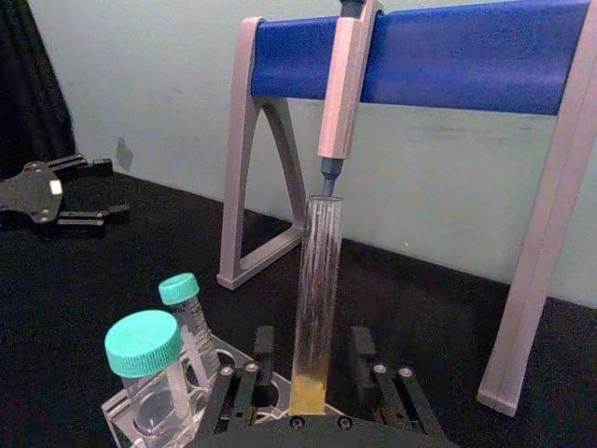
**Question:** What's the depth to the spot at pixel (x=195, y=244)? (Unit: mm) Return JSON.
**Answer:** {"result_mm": 515}

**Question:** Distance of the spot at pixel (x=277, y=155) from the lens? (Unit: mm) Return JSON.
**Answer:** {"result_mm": 543}

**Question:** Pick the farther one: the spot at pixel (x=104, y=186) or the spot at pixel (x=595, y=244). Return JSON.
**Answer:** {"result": "spot at pixel (x=104, y=186)"}

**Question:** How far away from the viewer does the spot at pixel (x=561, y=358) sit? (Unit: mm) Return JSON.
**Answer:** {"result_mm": 306}

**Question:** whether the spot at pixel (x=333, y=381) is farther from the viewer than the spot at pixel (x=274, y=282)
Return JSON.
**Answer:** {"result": false}

